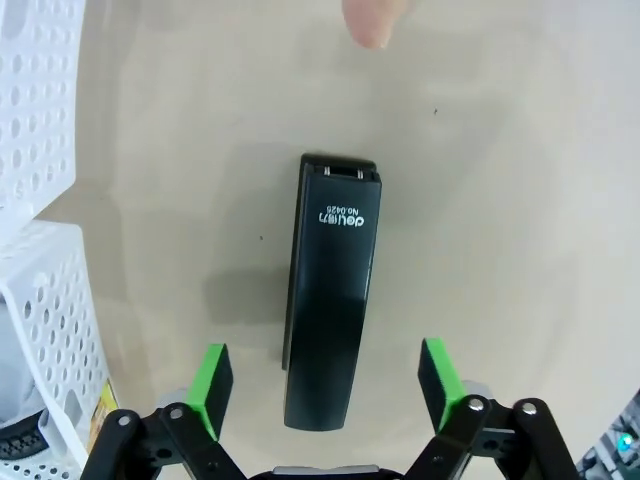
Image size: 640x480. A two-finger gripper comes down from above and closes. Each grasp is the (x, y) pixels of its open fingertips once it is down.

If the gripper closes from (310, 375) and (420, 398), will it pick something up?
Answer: No

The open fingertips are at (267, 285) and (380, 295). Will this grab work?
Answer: Yes

